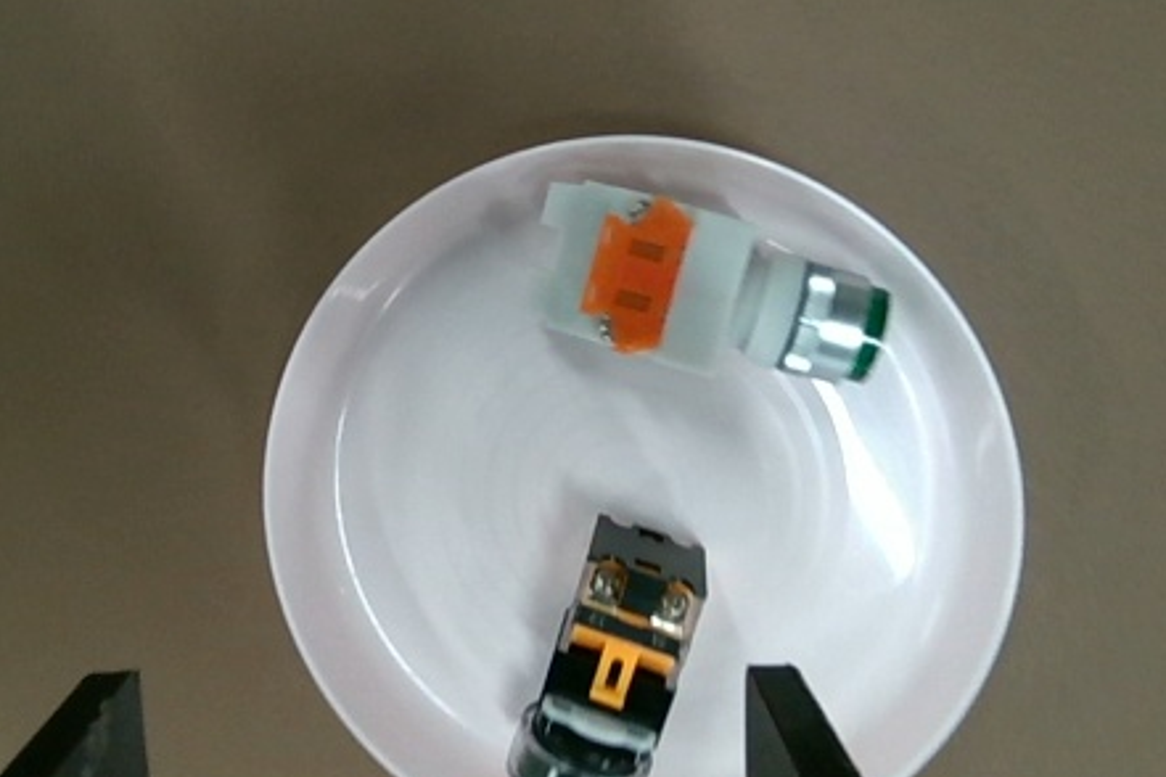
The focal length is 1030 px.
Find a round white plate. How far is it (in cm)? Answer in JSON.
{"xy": [448, 453], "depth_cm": 27.2}
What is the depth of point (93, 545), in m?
0.293
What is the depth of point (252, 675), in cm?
28.9
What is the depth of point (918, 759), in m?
0.244
